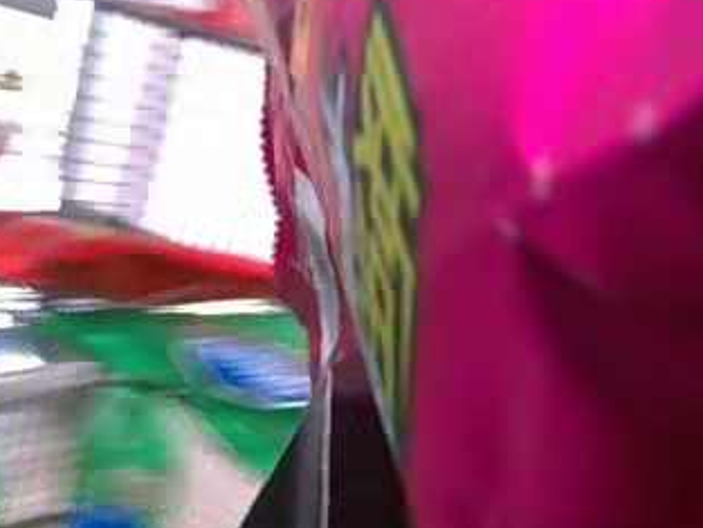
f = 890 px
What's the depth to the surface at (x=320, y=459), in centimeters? 7.2 centimeters, roughly.
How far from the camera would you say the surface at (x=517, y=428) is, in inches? Maybe 2.2 inches.
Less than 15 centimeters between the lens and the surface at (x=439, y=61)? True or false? True
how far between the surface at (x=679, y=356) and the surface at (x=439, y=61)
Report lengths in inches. Straight line: 1.0 inches.
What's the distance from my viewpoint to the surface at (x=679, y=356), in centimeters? Looks like 5.3 centimeters.
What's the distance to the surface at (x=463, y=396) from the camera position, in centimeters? About 6.0 centimeters from the camera.
